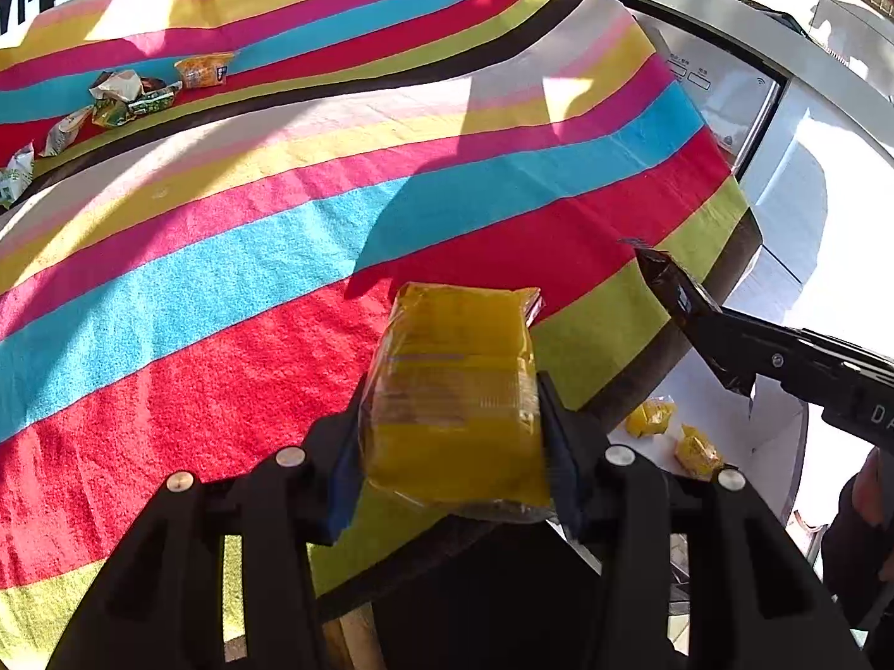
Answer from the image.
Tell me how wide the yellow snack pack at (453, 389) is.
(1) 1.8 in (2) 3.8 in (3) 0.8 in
1
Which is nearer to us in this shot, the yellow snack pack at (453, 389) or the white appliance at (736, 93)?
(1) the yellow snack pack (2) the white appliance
1
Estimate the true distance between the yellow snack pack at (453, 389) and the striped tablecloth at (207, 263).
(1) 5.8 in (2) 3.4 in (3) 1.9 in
1
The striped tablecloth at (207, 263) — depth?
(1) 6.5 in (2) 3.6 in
1
